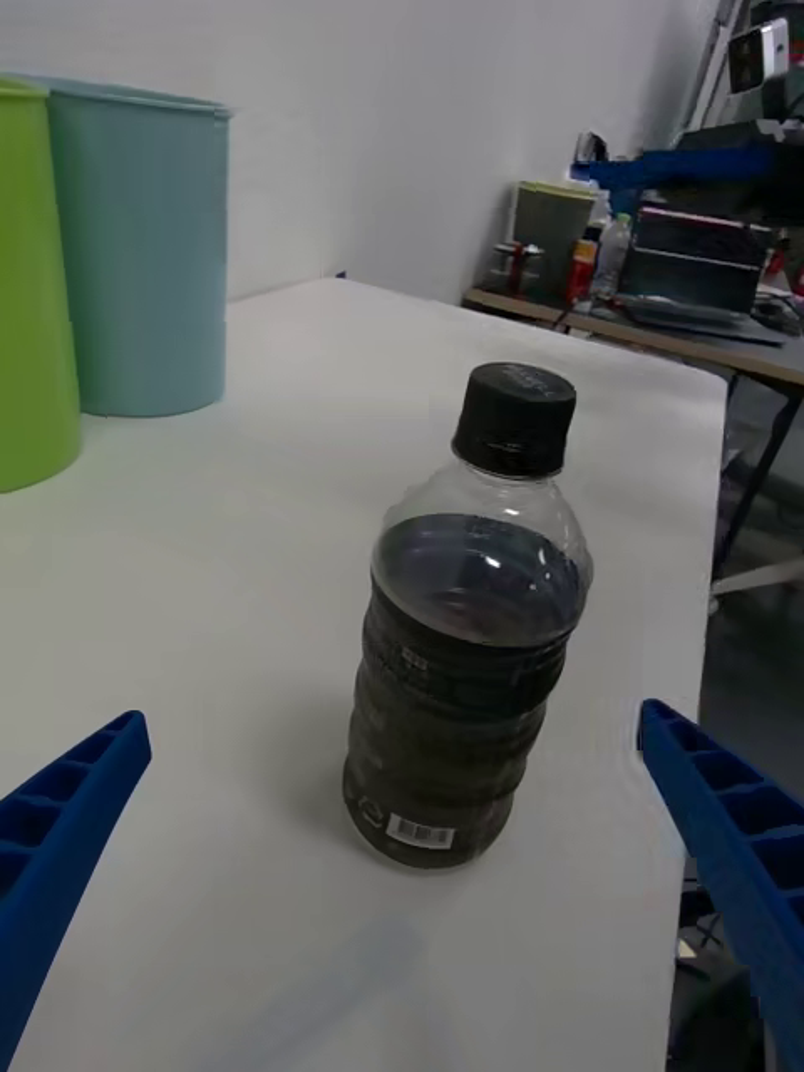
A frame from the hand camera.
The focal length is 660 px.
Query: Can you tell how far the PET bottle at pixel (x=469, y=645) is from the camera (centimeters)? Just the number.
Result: 18.6
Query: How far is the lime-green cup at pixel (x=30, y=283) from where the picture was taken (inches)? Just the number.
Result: 15.1
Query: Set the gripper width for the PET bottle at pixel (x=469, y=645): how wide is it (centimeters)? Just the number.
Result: 6.3
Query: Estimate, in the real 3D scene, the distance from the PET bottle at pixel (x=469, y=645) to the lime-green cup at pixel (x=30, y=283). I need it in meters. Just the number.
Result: 0.358
